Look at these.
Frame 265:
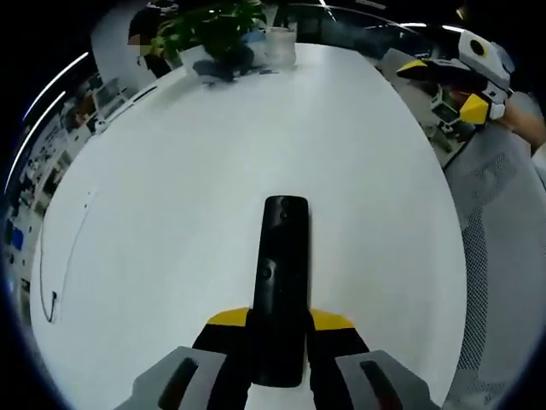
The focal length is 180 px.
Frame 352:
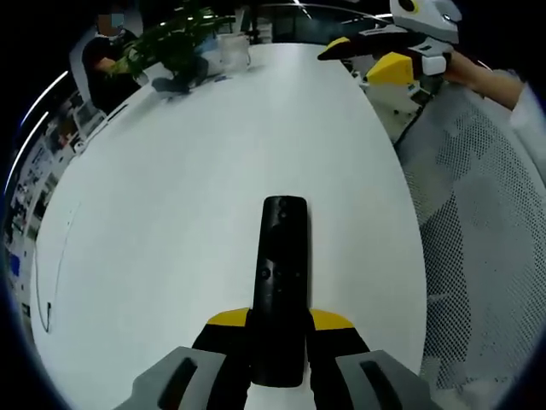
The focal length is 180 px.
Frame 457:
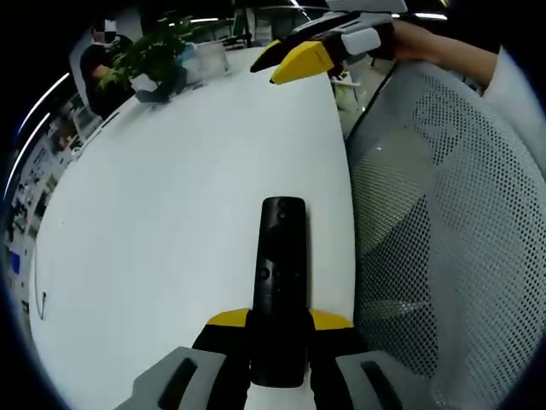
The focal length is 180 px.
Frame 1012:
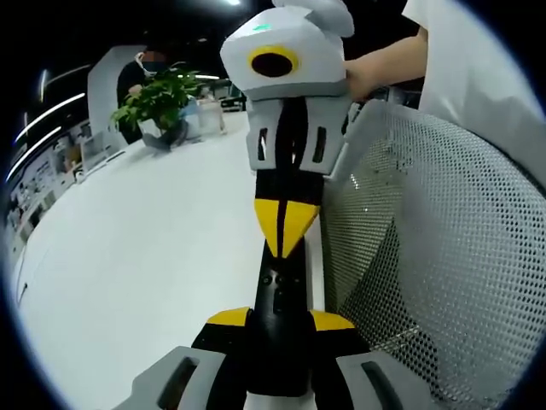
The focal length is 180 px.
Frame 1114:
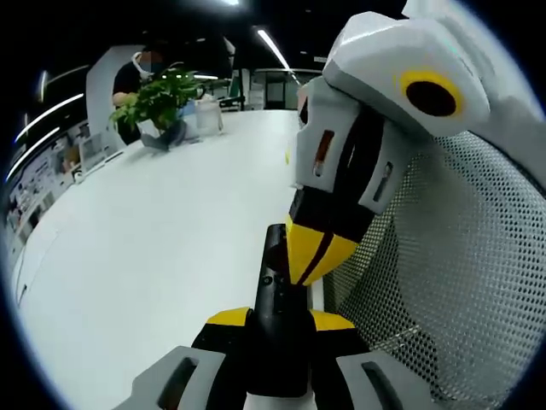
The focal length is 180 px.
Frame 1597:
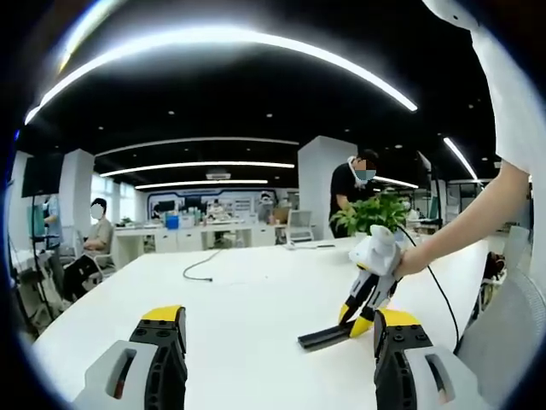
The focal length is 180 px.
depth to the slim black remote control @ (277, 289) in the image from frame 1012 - 11.7 cm
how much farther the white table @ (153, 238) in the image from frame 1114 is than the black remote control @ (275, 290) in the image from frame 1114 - 6.5 cm
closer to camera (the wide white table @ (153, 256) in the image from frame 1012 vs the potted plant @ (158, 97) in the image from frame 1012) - The wide white table
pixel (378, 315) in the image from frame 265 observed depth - 11.7 cm
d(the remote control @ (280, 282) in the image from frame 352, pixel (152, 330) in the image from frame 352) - 13.3 cm
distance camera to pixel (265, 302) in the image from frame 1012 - 11.0 cm
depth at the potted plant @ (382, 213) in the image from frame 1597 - 67.4 cm
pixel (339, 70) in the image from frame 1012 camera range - 7.5 cm
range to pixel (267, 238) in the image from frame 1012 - 13.9 cm
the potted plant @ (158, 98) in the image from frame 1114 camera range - 37.9 cm
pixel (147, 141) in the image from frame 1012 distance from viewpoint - 40.2 cm
